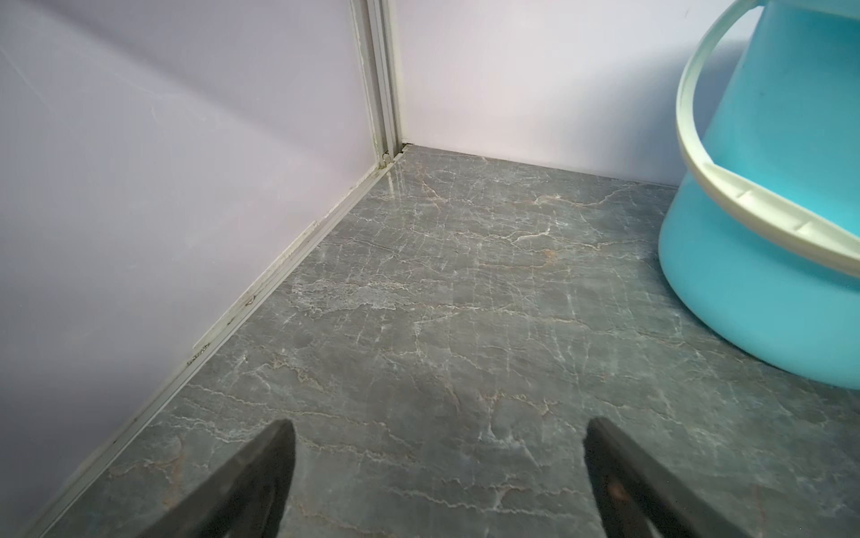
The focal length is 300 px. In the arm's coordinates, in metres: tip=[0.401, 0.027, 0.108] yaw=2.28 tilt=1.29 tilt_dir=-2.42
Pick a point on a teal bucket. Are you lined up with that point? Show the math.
Teal bucket: at (789, 310)
Spot straight below the gripper: (437, 507)
Error right in the image ≈ 0.201 m
Error up in the image ≈ 0.073 m
Image right, in the arm's axes = (cos(yaw), sin(yaw)) = (cos(2.28), sin(2.28)) = (-0.651, 0.759)
Image up, in the arm's axes = (-sin(yaw), cos(yaw)) = (-0.759, -0.651)
Move = error right × image right + error up × image up = 0.201 × (-0.651, 0.759) + 0.073 × (-0.759, -0.651) = (-0.186, 0.105) m
Goal = tip + move = (0.401, 0.027) + (-0.186, 0.105) = (0.215, 0.132) m
Distance to move = √((-0.186)² + 0.105²) = 0.214 m
Lined up (within 0.02 m)? 0.214 ≥ 0.02, so no
